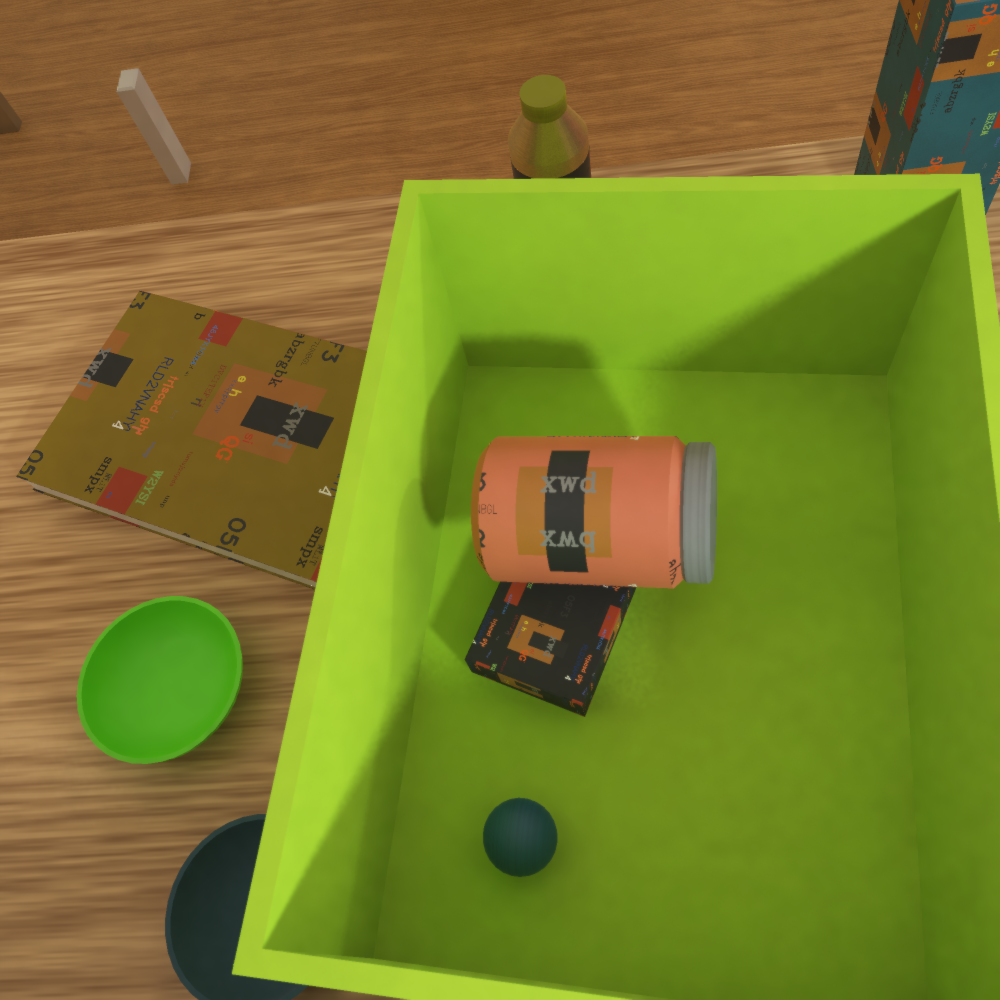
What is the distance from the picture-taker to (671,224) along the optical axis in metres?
0.526

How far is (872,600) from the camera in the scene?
1.843 ft

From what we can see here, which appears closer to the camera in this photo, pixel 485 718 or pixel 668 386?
pixel 485 718

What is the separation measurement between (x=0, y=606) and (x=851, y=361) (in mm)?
586

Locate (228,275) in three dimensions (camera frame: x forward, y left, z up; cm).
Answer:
(74.9, 21.3, 17.6)

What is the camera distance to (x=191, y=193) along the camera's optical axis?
76.58 inches

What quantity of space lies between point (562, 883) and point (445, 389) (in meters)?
0.301

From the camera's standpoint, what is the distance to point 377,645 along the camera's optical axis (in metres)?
0.493

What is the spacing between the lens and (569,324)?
2.030ft

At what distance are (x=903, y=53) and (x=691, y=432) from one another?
0.261m

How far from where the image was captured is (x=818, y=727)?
0.534 m

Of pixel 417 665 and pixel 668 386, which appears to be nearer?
pixel 417 665

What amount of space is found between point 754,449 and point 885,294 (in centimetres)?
12.1

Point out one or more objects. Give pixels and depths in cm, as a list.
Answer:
- box (550, 639): 55.0 cm
- bowl (159, 680): 59.9 cm

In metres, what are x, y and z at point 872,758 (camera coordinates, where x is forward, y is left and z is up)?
(0.523, -0.203, -0.141)

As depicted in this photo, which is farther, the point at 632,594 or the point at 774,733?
the point at 632,594

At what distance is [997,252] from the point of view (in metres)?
0.662

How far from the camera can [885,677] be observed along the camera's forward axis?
541 mm
